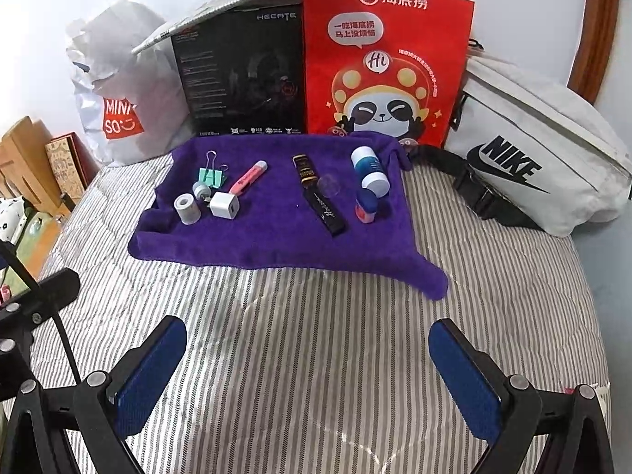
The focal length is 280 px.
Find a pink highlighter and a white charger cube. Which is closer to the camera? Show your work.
Pink highlighter: at (260, 168), depth ≈ 40.6 cm
White charger cube: at (223, 203), depth ≈ 34.5 cm
Comparison: 34.5 < 40.6
Answer: white charger cube
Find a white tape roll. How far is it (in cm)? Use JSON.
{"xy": [185, 205], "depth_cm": 34.2}
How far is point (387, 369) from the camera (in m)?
0.245
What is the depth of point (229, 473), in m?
0.183
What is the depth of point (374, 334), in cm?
26.9
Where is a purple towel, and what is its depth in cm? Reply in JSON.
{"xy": [275, 230], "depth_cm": 34.8}
